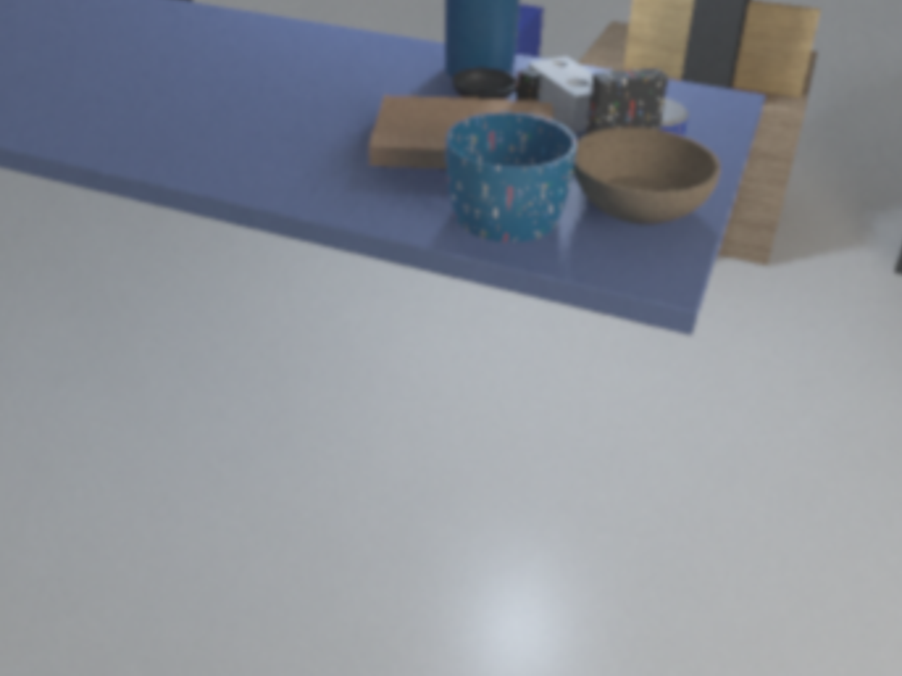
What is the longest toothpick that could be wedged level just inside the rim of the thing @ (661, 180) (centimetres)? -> 15.2
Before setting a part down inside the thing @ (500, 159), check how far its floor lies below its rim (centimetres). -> 8.5
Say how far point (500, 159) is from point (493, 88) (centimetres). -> 28.4
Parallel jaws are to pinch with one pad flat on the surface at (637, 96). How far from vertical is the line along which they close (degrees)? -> 90
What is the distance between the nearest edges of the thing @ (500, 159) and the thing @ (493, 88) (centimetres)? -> 20.8
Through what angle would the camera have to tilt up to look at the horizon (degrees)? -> 37
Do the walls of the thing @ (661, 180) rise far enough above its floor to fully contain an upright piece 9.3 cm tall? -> no
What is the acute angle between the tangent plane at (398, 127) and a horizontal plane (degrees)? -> 0
